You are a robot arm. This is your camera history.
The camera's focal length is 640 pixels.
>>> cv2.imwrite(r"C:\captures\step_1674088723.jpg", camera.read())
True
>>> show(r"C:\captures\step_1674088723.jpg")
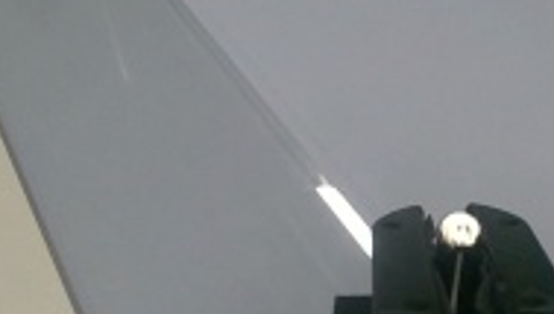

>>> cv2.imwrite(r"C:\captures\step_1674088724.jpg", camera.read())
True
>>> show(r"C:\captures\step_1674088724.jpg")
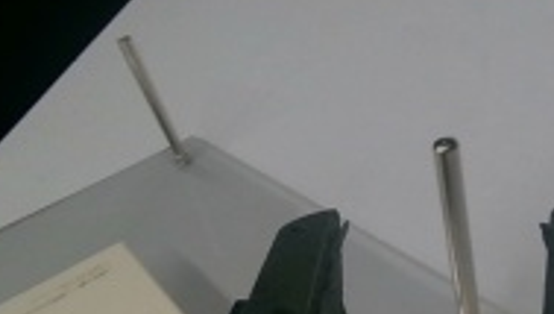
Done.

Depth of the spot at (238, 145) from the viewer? I'd say 33.6 cm.
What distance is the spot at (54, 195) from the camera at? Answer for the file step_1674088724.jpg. About 43.5 cm.
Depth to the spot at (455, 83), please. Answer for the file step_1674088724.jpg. Somewhere near 26.1 cm.
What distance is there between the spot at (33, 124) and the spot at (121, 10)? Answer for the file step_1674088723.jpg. It comes to 5.8 cm.
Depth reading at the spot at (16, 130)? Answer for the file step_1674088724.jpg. I'd estimate 56.4 cm.
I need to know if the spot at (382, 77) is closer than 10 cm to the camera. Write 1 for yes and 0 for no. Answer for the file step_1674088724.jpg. 0
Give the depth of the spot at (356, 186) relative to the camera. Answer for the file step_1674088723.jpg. Around 17.4 cm.
